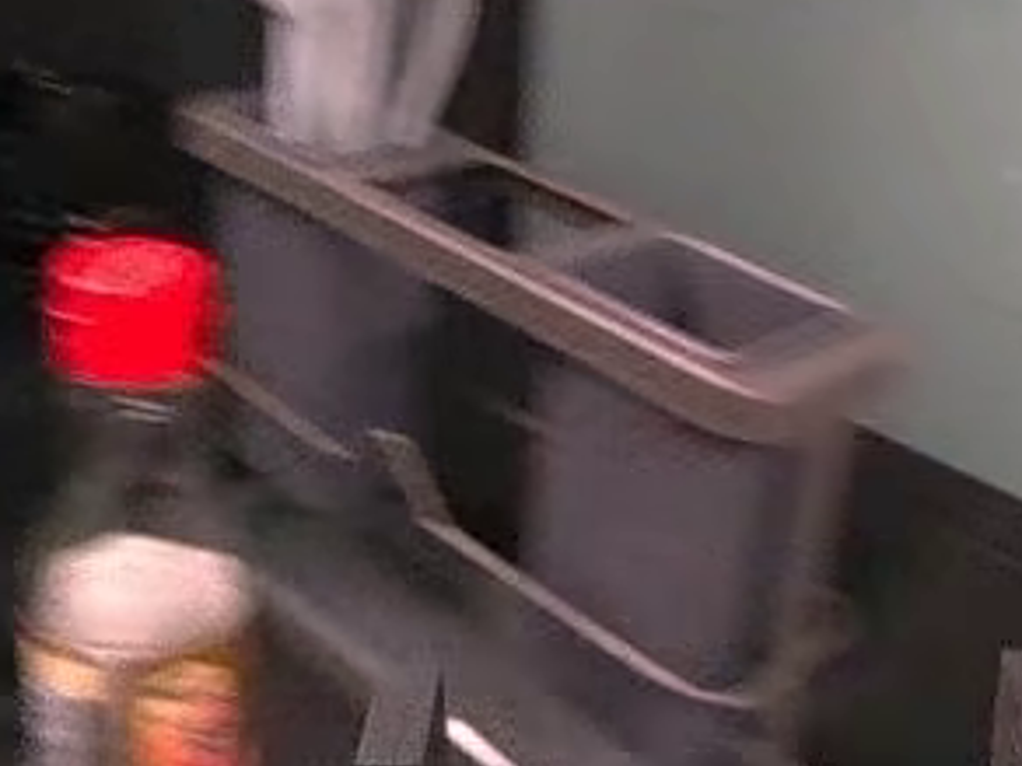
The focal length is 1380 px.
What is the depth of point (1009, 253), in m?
0.886
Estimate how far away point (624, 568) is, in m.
0.341
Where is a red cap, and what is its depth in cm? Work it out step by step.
Position in the image: (127, 306)
Edge pixels: (129, 236), (129, 386)
Size in pixels = 386 - 236 = 150 px
Real size ≈ 3.2 cm
Depth = focal length · real size / size in pixels = 1380 · 3.2 / 150 = 29.4 cm
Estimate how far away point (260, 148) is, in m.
0.405
